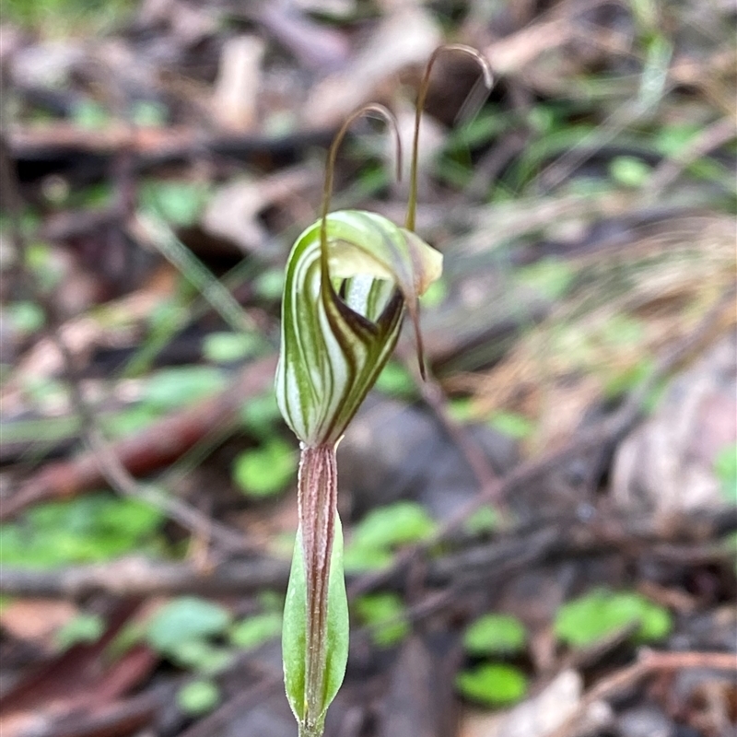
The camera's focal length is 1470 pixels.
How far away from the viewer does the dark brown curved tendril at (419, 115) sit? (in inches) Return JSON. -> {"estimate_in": 4.1}
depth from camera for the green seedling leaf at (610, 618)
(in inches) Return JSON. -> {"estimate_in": 7.2}
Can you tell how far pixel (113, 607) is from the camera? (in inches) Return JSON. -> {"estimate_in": 8.7}
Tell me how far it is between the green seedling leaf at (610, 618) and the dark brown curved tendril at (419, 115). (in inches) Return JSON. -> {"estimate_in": 3.8}
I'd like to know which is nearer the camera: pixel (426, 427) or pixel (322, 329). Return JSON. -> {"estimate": "pixel (322, 329)"}
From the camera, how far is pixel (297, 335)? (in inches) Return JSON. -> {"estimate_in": 4.3}
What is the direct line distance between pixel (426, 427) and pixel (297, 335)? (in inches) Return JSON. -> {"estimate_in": 5.4}
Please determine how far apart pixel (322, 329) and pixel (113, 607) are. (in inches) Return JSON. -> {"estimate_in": 5.0}
